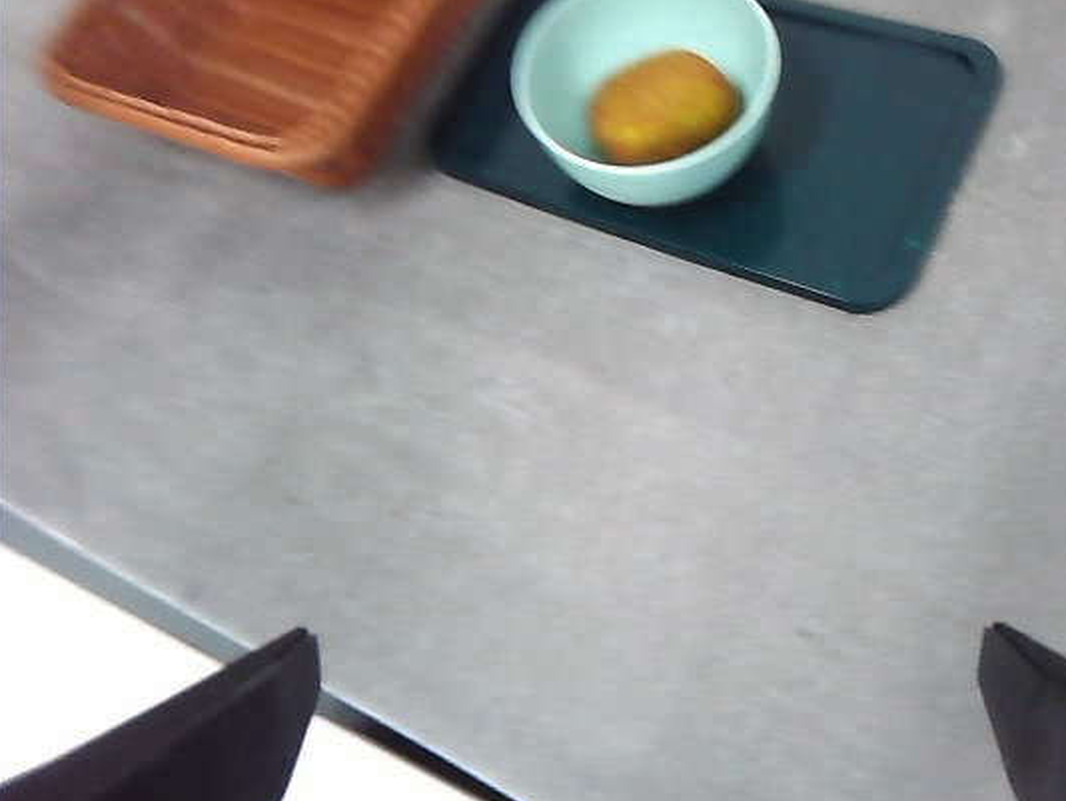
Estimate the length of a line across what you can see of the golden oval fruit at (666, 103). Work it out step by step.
True size ≈ 6.8 cm
Edges: (592, 141), (724, 75)
Size in pixels = √((724 - 592)² + (141 - 75)²) = 148 px
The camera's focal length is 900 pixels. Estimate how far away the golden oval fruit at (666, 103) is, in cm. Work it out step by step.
Depth = focal length · true size / size in pixels = 900 · 6.8 / 148 = 41.4 cm
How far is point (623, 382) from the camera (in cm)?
41.9
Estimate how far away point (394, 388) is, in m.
0.434
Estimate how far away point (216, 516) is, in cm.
42.2
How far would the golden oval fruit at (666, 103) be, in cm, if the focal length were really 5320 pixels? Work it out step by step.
Depth = focal length · true size / size in pixels = 5320 · 6.8 / 148 = 244.4 cm
